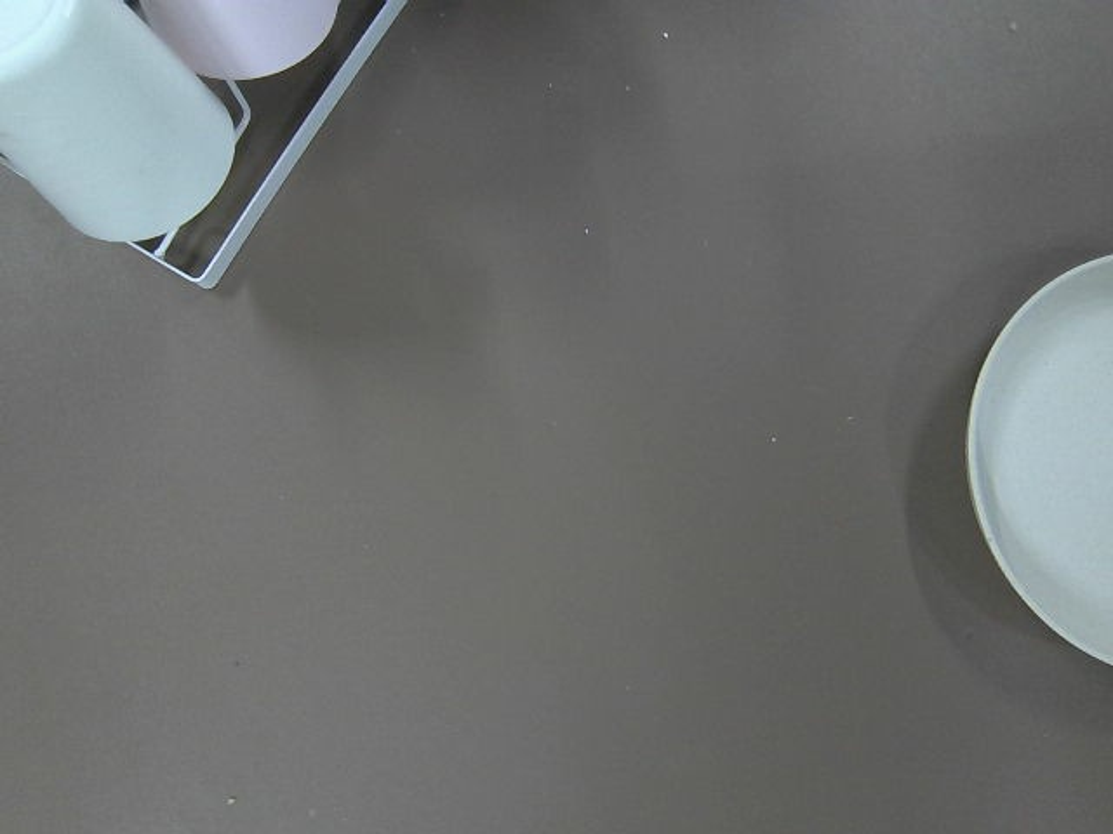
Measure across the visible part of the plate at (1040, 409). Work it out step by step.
Actual span ≈ 15.5 cm
Opposite edges: (1039, 291), (1039, 617)
Span in the image = 617 - 291 = 326 px
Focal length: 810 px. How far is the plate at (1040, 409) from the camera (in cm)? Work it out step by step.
Depth = focal length × actual span / span in the image = 810 × 15.5 / 326 = 38.5 cm
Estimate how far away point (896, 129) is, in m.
0.411
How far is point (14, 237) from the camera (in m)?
0.397
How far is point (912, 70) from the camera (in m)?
0.414
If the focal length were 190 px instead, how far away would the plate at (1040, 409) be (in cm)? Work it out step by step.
Depth = focal length × actual span / span in the image = 190 × 15.5 / 326 = 9.0 cm
